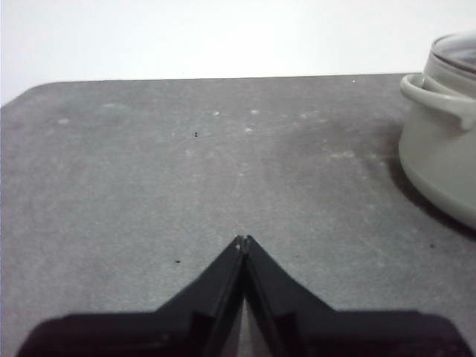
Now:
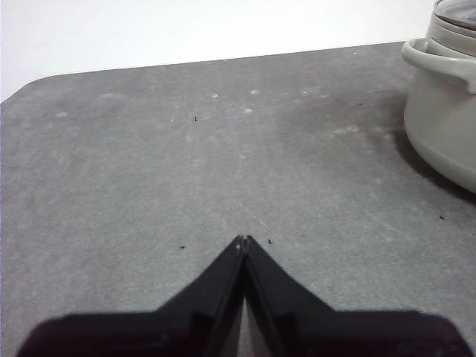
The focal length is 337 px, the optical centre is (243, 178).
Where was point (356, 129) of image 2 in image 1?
[352, 154]
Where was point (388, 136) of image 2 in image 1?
[383, 164]
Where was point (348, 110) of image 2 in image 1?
[345, 136]
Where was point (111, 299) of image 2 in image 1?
[104, 310]
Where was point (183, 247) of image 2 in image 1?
[178, 261]
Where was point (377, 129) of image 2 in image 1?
[372, 156]
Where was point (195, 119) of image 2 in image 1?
[195, 134]
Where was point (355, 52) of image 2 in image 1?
[353, 80]
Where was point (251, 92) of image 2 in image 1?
[251, 112]
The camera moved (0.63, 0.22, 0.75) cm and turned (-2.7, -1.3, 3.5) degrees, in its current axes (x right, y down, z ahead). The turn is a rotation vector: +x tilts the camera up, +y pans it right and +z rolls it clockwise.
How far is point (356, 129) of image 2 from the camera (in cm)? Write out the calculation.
In image 1: (352, 154)
Lens distortion: small
With the camera's turn undone = (352, 154) rotated by (2.7, 1.3, -3.5) degrees = (359, 131)
Parallax in x = 359 - 356 = 3 px, too small to triangulate
Depth ~ 42.5 cm
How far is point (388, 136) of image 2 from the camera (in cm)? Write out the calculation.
In image 1: (383, 164)
Lens distortion: small
With the camera's turn undone = (383, 164) rotated by (2.7, 1.3, -3.5) degrees = (391, 139)
Parallax in x = 391 - 388 = 3 px, too small to triangulate
Depth ~ 40.4 cm
